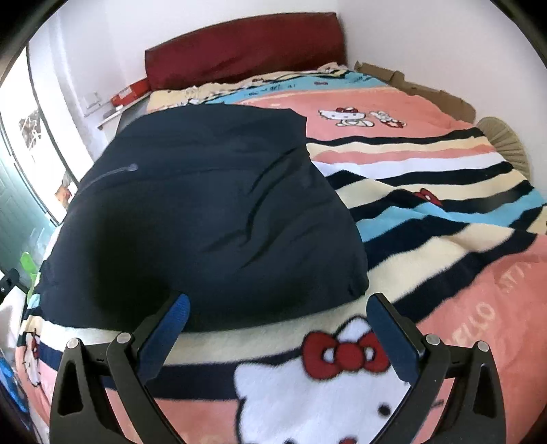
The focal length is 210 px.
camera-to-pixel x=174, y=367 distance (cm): 15.5
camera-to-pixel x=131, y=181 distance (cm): 16.4
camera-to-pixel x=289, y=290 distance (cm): 15.3
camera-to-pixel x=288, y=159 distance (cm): 22.0
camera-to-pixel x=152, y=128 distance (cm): 20.8
